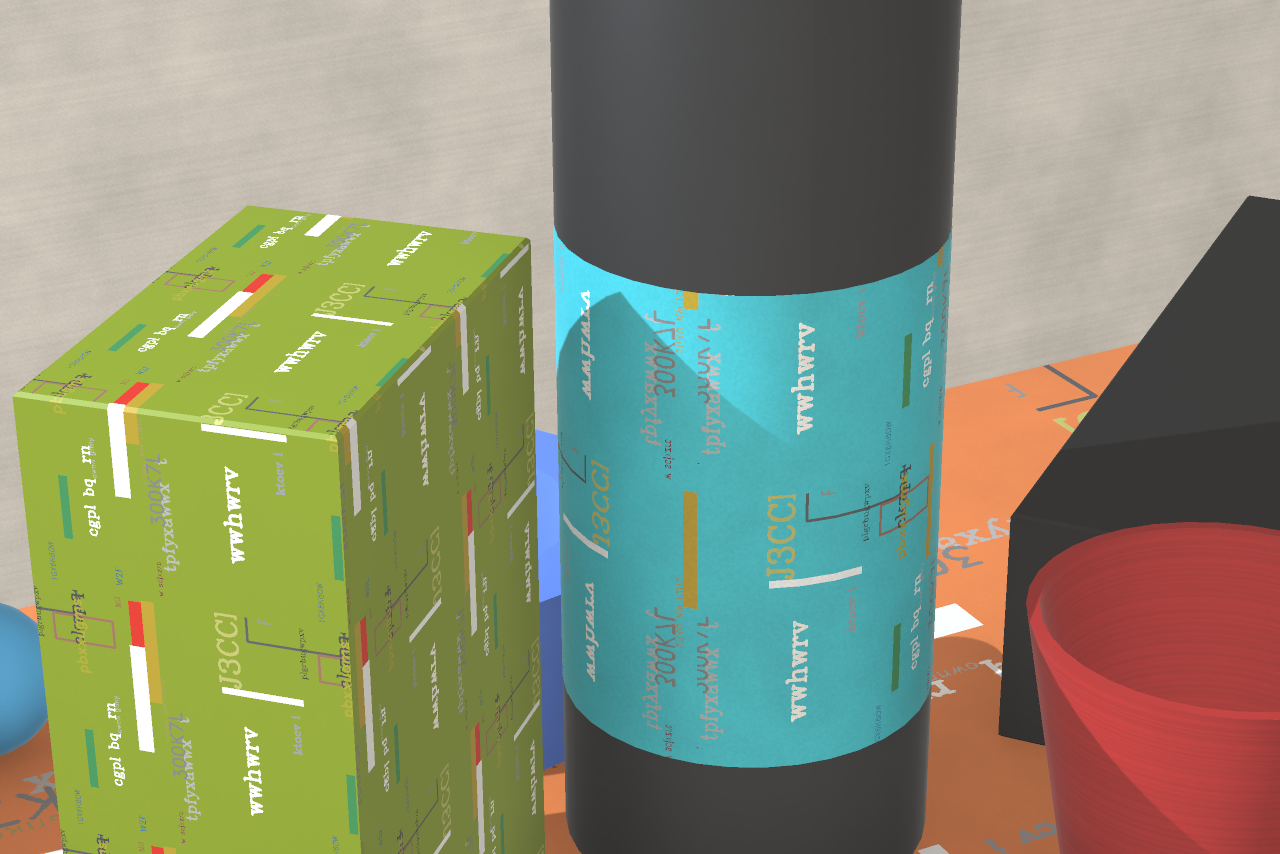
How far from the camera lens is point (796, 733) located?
638 mm

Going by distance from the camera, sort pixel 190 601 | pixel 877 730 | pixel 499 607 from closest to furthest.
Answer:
pixel 190 601, pixel 499 607, pixel 877 730

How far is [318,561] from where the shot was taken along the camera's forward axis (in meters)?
0.518

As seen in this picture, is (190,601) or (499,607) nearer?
(190,601)

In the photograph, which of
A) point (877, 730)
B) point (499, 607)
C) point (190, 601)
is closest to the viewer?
point (190, 601)

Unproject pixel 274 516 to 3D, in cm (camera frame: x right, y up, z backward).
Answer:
(-6.6, -1.6, -51.7)

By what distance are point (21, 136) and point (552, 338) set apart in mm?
251

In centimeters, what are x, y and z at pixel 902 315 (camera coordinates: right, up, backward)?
(5.6, 2.4, -60.7)

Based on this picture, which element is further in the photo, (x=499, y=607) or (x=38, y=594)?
(x=499, y=607)

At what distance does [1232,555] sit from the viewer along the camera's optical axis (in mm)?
663

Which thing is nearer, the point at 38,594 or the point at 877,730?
the point at 38,594

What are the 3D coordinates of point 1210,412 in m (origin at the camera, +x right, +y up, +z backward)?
(0.151, 0.004, -0.751)

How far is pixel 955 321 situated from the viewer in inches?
51.10

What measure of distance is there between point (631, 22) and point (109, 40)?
52.2 centimetres

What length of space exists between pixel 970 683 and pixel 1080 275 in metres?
0.600

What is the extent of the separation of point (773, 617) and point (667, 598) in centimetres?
2.4

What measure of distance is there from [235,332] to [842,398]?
134 mm

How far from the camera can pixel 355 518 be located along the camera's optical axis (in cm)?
51.9

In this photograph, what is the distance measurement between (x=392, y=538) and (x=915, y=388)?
137 mm

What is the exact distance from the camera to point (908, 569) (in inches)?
25.11

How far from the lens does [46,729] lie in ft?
2.405

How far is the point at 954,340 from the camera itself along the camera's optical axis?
1302 millimetres

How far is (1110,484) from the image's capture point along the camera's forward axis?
714mm
